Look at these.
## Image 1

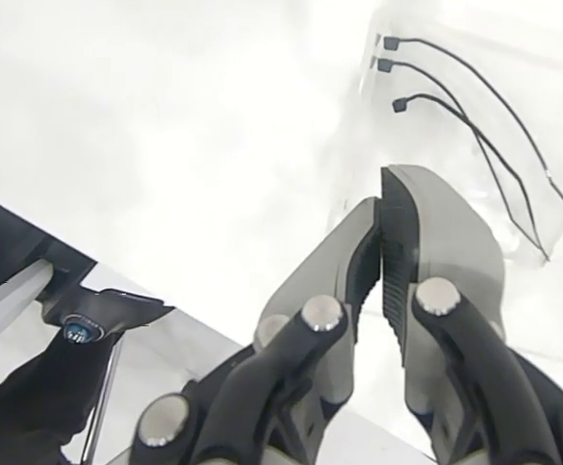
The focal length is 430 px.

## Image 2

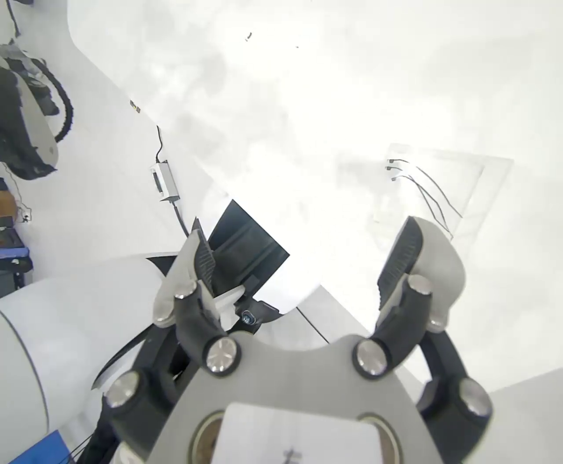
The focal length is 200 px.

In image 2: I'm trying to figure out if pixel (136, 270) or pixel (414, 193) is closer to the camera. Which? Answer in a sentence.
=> I'd say pixel (414, 193).
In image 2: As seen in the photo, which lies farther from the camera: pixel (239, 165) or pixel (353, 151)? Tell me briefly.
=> Pixel (239, 165), I'd say.
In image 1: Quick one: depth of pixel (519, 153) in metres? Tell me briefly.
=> Depth: 0.14 m.
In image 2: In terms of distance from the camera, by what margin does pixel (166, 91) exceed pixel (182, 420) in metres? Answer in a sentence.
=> Depth difference is 0.30 m.
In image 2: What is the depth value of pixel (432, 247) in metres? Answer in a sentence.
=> Pixel (432, 247) sits about 0.08 m away.
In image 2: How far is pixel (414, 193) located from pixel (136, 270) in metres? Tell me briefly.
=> Straight line: 0.54 m.
